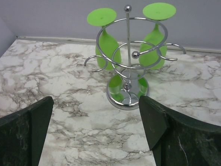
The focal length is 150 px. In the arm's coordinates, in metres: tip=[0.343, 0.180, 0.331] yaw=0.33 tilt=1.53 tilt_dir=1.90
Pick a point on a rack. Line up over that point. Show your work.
Rack: at (128, 100)
Where the gripper would land: (118, 155)
Gap right in the picture: about 0.048 m
Gap up in the picture: about 0.157 m
Picture right, in the arm's axes = (cos(yaw), sin(yaw)) = (cos(0.33), sin(0.33)) = (0.946, 0.324)
Picture up, in the arm's axes = (-sin(yaw), cos(yaw)) = (-0.324, 0.946)
Move = gap right * picture right + gap up * picture up = 0.048 * (0.946, 0.324) + 0.157 * (-0.324, 0.946) = (-0.005, 0.164) m
New position = tip + move = (0.343, 0.180) + (-0.005, 0.164) = (0.338, 0.344) m
Distance to move = sqrt((-0.005)^2 + 0.164^2) = 0.164 m
Lined up to begin with (within 0.02 m)? 0.164 >= 0.02, so no
